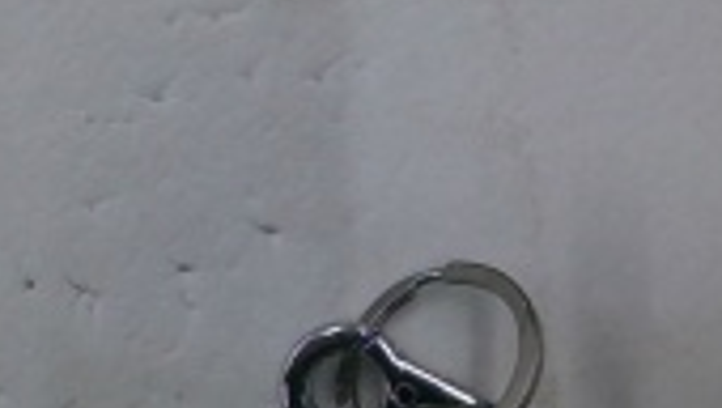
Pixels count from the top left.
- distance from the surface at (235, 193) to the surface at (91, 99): 1.1 inches
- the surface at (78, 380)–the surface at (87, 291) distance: 0.5 inches
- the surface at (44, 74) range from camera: 5.8 inches
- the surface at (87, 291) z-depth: 5.5 inches
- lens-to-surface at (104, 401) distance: 5.4 inches
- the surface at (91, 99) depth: 5.7 inches
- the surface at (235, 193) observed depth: 5.6 inches
